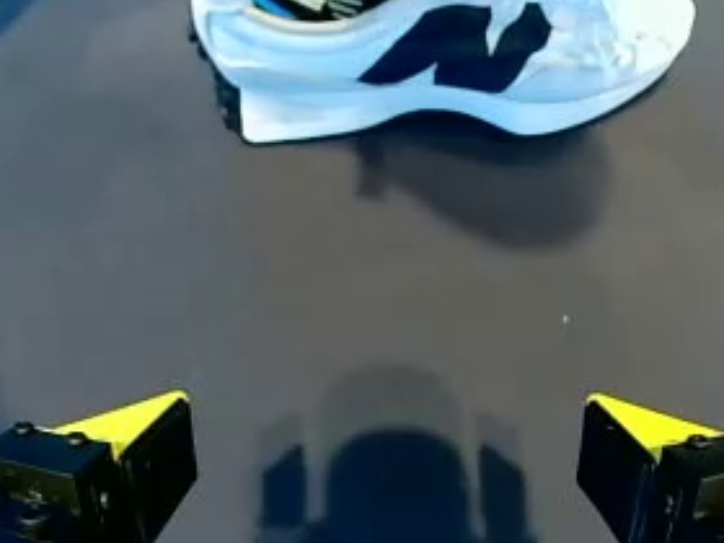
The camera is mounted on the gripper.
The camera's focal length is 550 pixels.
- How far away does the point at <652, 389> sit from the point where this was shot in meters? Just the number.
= 0.255
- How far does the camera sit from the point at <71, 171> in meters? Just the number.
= 0.308
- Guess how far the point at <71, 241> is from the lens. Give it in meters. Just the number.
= 0.295
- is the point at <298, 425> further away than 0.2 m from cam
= yes
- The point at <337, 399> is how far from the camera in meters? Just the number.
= 0.266
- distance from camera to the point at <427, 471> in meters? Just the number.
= 0.255
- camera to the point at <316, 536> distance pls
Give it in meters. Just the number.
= 0.249
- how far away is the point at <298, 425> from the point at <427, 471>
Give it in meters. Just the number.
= 0.067
